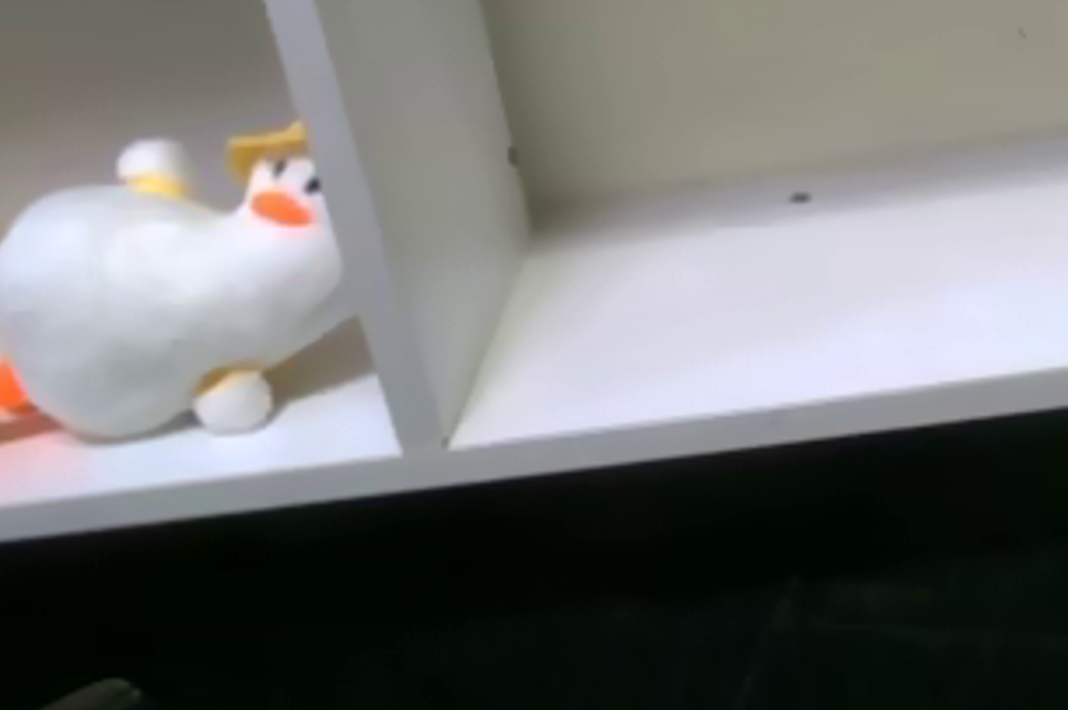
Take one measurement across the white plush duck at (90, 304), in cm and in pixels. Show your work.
Physical size ≈ 7.4 cm
Edges: (75, 189), (108, 435)
Apparent size = √((108 − 75)² + (435 − 189)²) = 248 px
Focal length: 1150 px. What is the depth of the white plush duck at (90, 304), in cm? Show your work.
Depth = focal length × physical size ÷ apparent size = 1150 × 7.4 ÷ 248 = 34.3 cm
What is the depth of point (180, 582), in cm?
43.6
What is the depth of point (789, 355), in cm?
34.1
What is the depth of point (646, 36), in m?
0.460
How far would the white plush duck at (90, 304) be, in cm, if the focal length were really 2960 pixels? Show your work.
Depth = focal length × physical size ÷ apparent size = 2960 × 7.4 ÷ 248 = 88.3 cm
